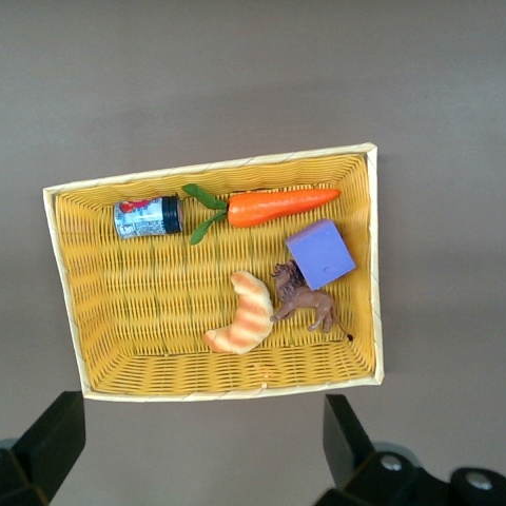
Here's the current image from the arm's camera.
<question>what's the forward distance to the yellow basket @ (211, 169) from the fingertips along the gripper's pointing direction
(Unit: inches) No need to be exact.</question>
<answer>Around 13 in forward.</answer>
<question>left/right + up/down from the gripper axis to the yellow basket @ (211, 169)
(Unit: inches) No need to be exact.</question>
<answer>Move 1 in left and 5 in up.</answer>
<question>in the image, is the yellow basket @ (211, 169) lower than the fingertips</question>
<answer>No.</answer>
